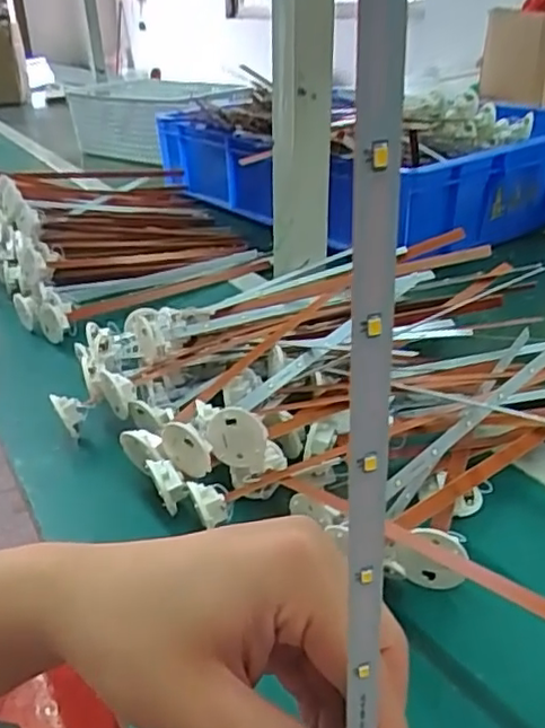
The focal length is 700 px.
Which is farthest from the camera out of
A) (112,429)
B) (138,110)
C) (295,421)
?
(138,110)

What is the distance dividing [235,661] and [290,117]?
54.7 cm

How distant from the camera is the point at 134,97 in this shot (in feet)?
4.911

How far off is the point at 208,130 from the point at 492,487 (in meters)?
0.802

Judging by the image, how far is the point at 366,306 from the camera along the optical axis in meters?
0.142

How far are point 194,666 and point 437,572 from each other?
0.212m

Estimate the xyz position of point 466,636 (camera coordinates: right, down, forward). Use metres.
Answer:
(0.098, 0.138, 0.347)

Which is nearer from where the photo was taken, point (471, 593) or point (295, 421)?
point (471, 593)

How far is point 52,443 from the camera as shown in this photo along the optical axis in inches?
20.50

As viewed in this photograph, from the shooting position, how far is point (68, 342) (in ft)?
2.295

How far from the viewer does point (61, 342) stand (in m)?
0.695

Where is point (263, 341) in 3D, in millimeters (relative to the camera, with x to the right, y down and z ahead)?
(-7, -17, 547)

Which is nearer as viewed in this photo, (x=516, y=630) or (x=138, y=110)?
(x=516, y=630)

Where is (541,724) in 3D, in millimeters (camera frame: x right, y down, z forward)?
(120, 160, 304)

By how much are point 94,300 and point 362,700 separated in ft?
2.051

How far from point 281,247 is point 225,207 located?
0.412 meters

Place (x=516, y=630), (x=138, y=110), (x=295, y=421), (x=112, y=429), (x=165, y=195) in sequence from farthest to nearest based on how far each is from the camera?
(x=138, y=110)
(x=165, y=195)
(x=112, y=429)
(x=295, y=421)
(x=516, y=630)

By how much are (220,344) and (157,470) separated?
155 mm

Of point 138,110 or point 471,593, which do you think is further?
point 138,110

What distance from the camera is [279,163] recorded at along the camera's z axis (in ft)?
2.299

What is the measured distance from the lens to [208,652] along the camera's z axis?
7.78 inches

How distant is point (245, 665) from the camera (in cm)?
20.5

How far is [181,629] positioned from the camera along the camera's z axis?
199mm
